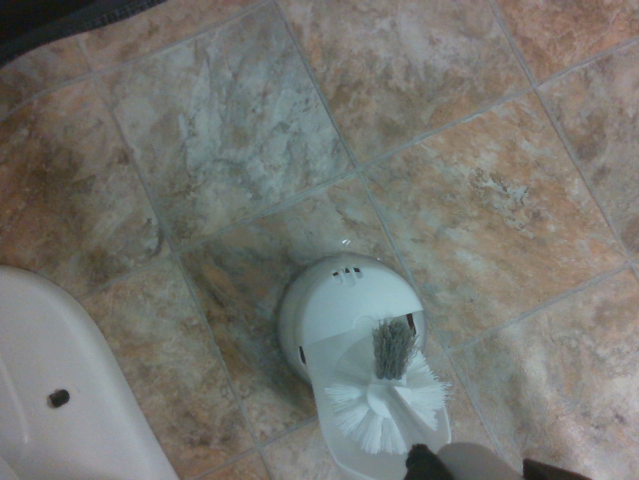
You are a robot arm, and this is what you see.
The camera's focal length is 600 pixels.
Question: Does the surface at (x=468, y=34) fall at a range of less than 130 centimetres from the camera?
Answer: yes

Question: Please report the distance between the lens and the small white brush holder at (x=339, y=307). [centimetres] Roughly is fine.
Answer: 40 centimetres

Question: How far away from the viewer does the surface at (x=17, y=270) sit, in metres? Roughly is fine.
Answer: 0.58 metres

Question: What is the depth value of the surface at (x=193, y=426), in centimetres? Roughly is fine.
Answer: 56 centimetres

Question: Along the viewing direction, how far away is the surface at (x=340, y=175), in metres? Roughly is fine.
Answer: 0.61 metres

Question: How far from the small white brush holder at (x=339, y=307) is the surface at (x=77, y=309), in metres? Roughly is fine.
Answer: 0.30 metres

